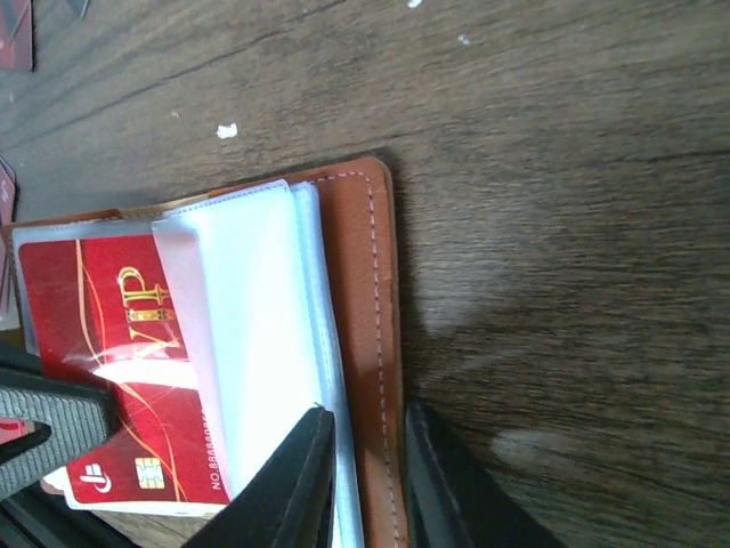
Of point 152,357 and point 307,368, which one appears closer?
point 307,368

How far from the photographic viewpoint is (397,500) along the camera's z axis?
0.325ft

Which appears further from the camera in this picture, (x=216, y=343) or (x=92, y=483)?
(x=92, y=483)

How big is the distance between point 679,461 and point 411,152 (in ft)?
0.233

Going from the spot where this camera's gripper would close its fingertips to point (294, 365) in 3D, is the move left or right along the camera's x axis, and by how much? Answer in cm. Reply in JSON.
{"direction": "left", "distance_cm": 1.8}

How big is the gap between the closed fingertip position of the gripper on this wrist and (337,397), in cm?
1.1

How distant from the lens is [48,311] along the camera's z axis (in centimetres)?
12.9

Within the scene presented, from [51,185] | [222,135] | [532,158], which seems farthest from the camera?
[51,185]

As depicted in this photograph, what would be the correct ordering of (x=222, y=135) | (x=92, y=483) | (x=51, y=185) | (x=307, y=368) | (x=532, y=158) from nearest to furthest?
(x=532, y=158), (x=307, y=368), (x=222, y=135), (x=92, y=483), (x=51, y=185)

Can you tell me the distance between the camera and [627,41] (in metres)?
0.067

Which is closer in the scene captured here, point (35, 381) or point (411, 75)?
point (411, 75)

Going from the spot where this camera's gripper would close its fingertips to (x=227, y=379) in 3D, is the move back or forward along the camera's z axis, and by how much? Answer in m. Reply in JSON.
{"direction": "forward", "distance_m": 0.025}

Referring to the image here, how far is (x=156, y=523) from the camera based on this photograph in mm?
177

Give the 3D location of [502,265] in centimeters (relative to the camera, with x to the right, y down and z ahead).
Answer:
(2.6, -0.2, 8.3)

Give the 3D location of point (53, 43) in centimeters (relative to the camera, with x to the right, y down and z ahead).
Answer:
(-12.3, -9.1, 17.5)

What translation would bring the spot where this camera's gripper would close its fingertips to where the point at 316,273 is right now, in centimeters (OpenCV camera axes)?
(-1.2, -3.5, 0.2)

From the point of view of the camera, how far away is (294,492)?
0.062m

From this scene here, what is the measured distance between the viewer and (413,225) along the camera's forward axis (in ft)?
0.302

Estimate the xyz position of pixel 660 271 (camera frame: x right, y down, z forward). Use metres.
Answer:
(0.046, 0.000, 0.068)

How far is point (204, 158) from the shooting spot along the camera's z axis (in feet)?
0.423

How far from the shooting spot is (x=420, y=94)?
3.45 inches

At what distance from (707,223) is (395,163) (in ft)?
0.178

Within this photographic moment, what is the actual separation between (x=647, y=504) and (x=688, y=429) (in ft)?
0.050

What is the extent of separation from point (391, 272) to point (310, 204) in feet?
0.074

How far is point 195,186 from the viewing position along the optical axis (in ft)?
0.436

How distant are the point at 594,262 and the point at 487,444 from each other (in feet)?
0.137

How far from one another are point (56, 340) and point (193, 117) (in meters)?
0.078
